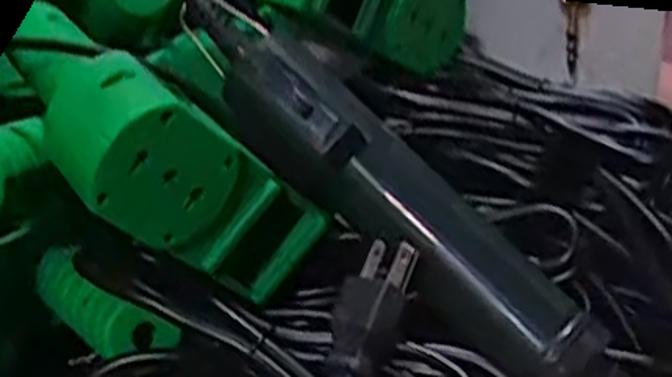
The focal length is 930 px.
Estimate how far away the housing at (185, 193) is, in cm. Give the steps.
Edges: (55, 88), (289, 273)
Physical size ≈ 11.8 cm
Apparent size = √((289 - 55)² + (273 - 88)²) = 298 px
Distance = focal length · physical size / apparent size = 930 · 11.8 / 298 = 36.8 cm
